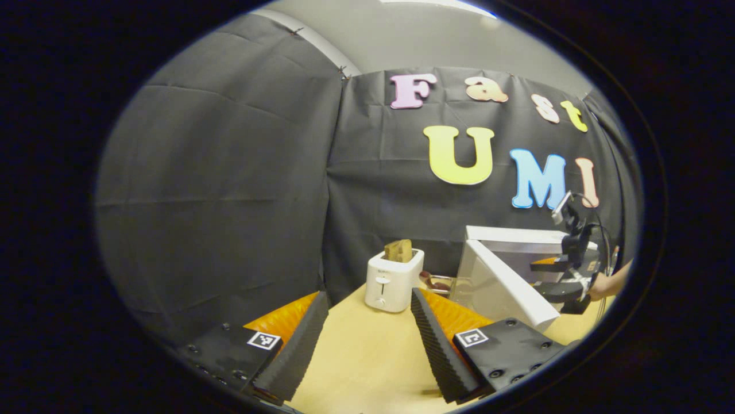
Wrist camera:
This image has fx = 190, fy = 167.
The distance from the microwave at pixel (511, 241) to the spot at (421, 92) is 100 centimeters.
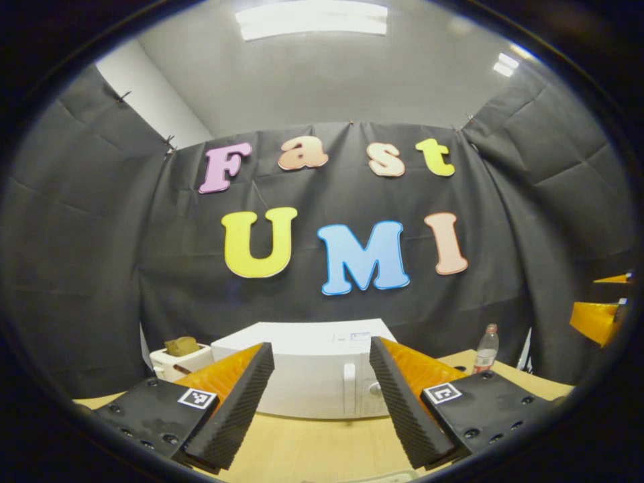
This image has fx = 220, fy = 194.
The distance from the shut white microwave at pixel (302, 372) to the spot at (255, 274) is 54 centimeters.
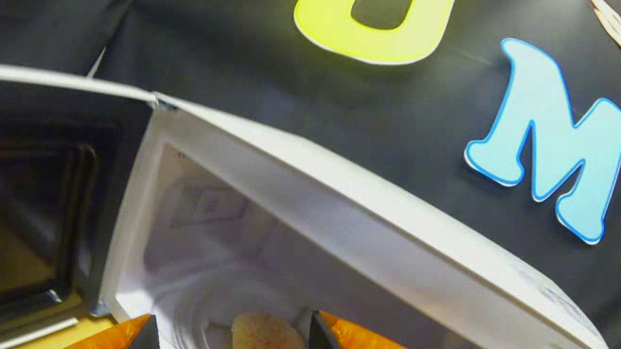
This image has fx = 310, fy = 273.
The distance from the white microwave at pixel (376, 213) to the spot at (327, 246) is 3 centimeters.
